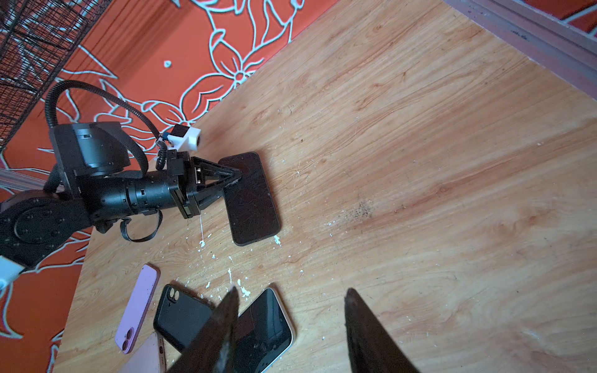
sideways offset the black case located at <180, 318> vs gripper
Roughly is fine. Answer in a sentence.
The TCP must translate sideways to align with the black case located at <180, 318>, by 19 centimeters left.

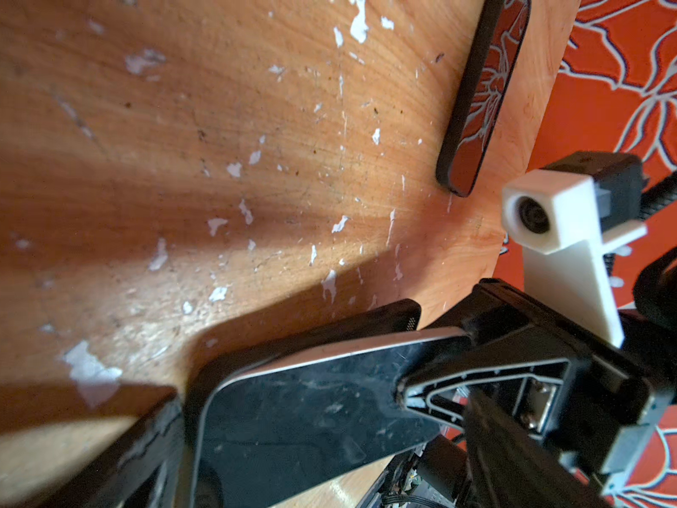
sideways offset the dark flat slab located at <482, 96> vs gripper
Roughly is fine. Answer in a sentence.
The TCP must translate sideways to align with the dark flat slab located at <482, 96>, by 12 centimeters right.

